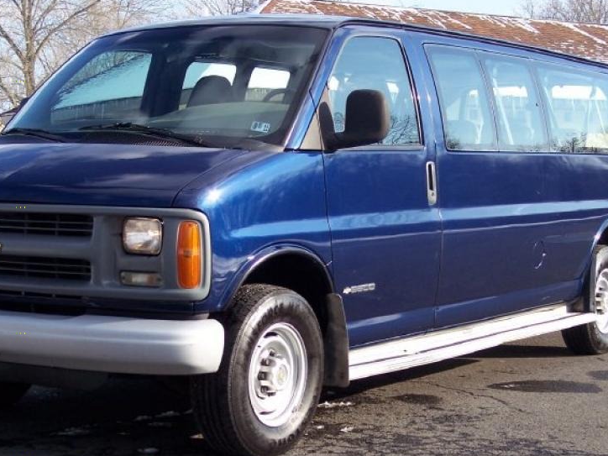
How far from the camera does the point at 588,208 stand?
770 cm

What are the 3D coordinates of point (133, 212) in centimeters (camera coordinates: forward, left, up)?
(435, 72, 7)

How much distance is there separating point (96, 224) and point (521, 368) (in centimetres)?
408

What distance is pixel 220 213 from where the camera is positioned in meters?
4.43

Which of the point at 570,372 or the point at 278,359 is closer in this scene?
the point at 278,359

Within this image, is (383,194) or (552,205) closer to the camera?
(383,194)

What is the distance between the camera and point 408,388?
6.58 meters

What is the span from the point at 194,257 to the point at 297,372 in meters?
0.97

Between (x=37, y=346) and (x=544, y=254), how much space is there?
3926mm

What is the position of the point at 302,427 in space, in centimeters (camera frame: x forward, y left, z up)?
(492, 1, -96)

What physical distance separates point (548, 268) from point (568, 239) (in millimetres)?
326

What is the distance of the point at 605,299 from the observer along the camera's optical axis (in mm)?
8216

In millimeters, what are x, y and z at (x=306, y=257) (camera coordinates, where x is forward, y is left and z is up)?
(4997, -14, -143)

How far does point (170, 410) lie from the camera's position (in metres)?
5.78

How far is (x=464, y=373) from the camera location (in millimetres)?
7223

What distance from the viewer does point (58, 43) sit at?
29.9m

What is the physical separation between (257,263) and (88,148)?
103 cm

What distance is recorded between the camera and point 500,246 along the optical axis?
21.4ft

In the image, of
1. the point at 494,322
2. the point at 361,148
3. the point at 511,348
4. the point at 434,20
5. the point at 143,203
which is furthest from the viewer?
the point at 434,20

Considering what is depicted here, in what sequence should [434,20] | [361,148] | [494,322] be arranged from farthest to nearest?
[434,20]
[494,322]
[361,148]

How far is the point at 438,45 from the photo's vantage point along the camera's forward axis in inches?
252

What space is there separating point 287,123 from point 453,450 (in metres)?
1.80

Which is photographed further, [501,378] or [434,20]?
[434,20]
